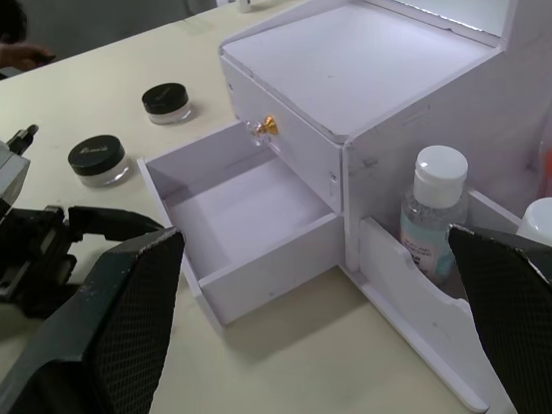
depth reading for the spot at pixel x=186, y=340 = 26.2 cm
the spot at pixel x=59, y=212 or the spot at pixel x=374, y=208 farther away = the spot at pixel x=59, y=212
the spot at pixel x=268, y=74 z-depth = 25.3 cm
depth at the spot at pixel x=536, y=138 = 29.3 cm
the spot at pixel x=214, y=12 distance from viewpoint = 71.9 cm
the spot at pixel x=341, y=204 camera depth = 22.5 cm
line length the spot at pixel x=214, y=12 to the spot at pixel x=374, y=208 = 62.8 cm
